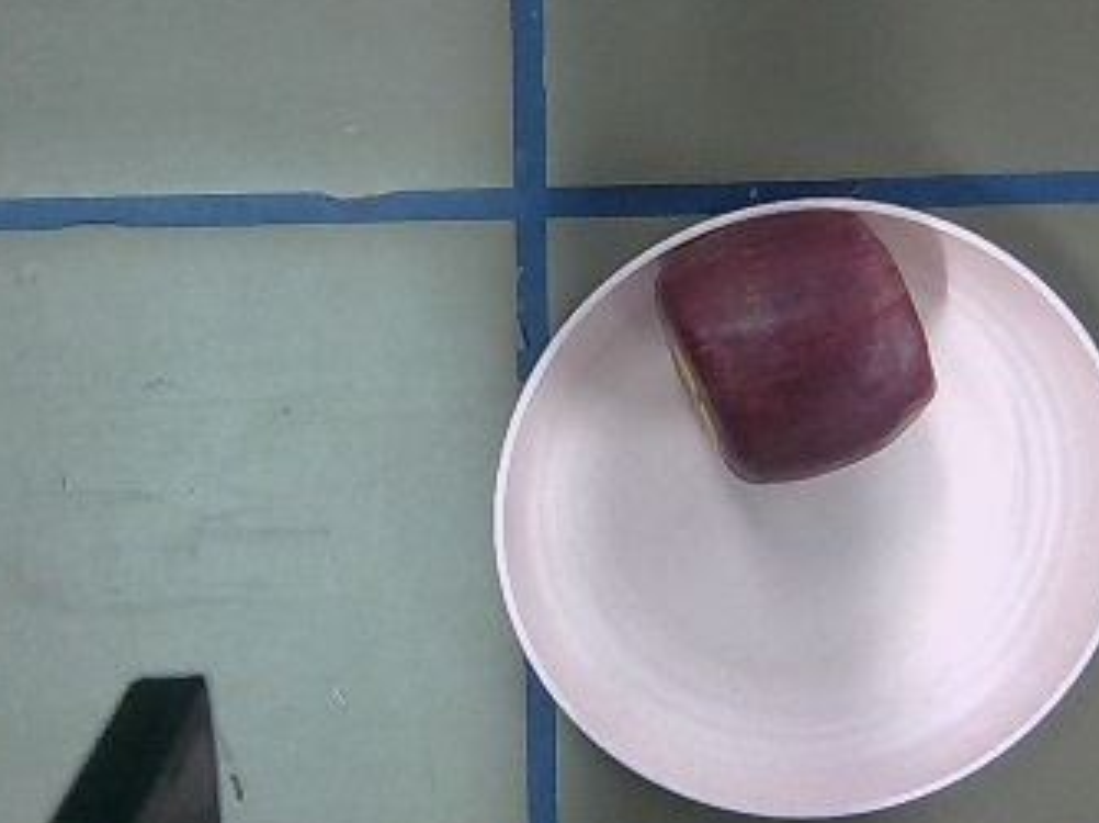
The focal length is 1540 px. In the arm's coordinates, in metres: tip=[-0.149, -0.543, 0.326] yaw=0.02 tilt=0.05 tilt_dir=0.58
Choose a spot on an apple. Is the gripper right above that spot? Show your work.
Apple: at (788, 314)
Where the gripper would land: (580, 277)
Offset right in the picture ~ 0.053 m
Offset up in the picture ~ 0.000 m
Picture right, in the arm's axes = (cos(yaw), sin(yaw)) = (cos(0.02), sin(0.02)) = (1.000, 0.020)
Picture up, in the arm's axes = (-sin(yaw), cos(yaw)) = (-0.020, 1.000)
Move = offset right * picture right + offset up * picture up = 0.053 * (1.000, 0.020) + 0.000 * (-0.020, 1.000) = (0.053, 0.001) m
Target = tip + move = (-0.149, -0.543) + (0.053, 0.001) = (-0.096, -0.542) m
Distance to move = sqrt(0.053**2 + 0.001**2) = 0.053 m
Lined up (within 0.02 m)? 0.053 >= 0.02, so no
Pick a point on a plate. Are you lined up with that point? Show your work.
Plate: at (834, 643)
Where the gripper would land: (580, 277)
Offset right in the picture ~ 0.082 m
Offset up in the picture ~ -0.123 m
Picture right, in the arm's axes = (cos(yaw), sin(yaw)) = (cos(0.02), sin(0.02)) = (1.000, 0.020)
Picture up, in the arm's axes = (-sin(yaw), cos(yaw)) = (-0.020, 1.000)
Move = offset right * picture right + offset up * picture up = 0.082 * (1.000, 0.020) + (-0.123) * (-0.020, 1.000) = (0.084, -0.121) m
Target = tip + move = (-0.149, -0.543) + (0.084, -0.121) = (-0.065, -0.664) m
Distance to move = sqrt(0.084**2 + (-0.121)**2) = 0.147 m
Lined up (within 0.02 m)? 0.147 >= 0.02, so no
